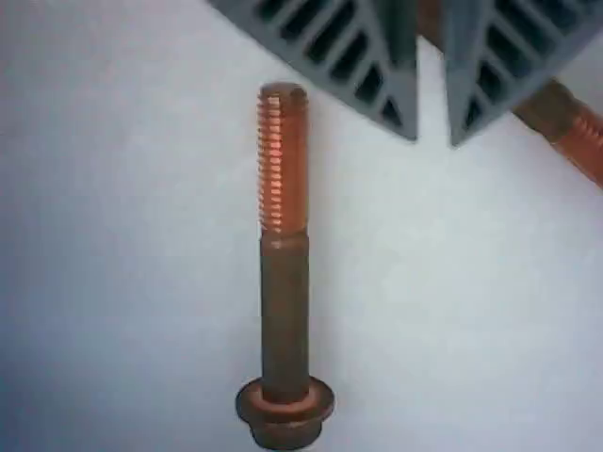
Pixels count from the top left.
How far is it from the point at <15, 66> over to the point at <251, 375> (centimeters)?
Around 19 centimeters.
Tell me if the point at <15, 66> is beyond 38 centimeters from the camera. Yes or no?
no
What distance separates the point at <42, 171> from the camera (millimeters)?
It's roughly 213 millimeters from the lens.
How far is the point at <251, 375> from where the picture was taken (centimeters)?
About 21 centimeters from the camera.
